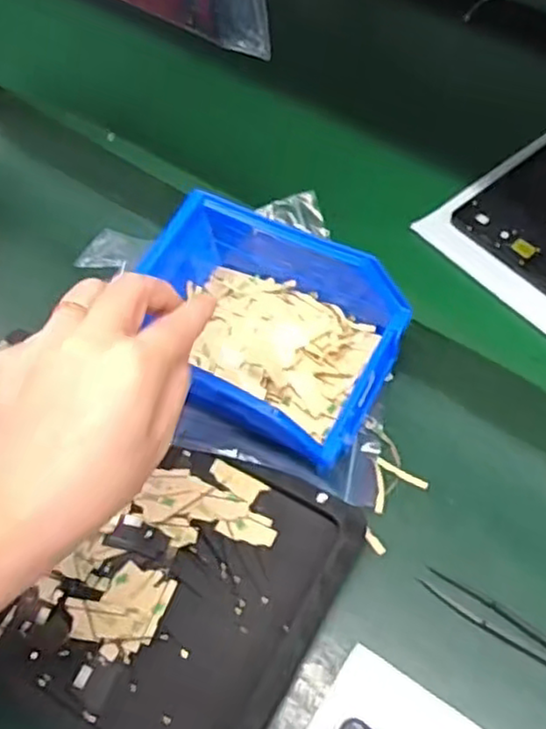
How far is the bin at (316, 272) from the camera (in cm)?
40.0
